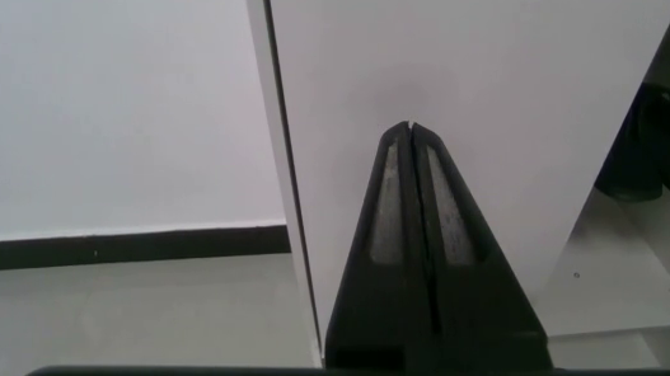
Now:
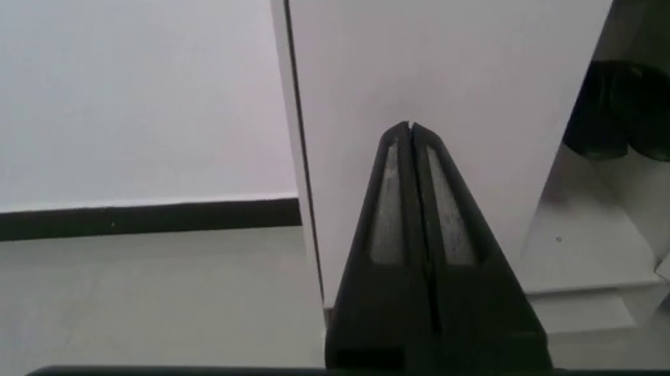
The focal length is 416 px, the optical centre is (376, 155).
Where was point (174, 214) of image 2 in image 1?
[162, 242]
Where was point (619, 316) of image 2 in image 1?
[643, 358]
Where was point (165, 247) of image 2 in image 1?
[153, 276]
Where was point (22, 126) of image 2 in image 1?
out of view
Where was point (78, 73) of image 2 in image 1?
[53, 96]
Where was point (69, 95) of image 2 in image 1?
[44, 120]
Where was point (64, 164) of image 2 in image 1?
[42, 191]
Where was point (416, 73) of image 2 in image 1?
[423, 118]
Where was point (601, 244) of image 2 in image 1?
[624, 282]
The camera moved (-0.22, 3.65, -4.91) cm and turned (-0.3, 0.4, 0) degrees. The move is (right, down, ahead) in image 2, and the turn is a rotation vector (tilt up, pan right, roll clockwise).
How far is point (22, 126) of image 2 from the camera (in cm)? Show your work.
In image 1: out of view, so can't triangulate
Depth ≈ 60.5 cm
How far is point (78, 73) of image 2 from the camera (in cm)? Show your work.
In image 1: (53, 96)
Lens distortion: small
Corrected for the turn = (53, 96) rotated by (0.3, -0.4, 0) degrees = (48, 93)
Shift in x = 48 - 78 = -30 px
Pixels from centre = 48 - 376 = -328 px
Depth = (focal length * move right - pixels from centre * move ahead) / shift = (416 * (-0.22) - (-328) * (-4.91)) / (-30) = (-91.52 - 1610.48) / (-30) = -1702 / (-30) = 56.7 cm
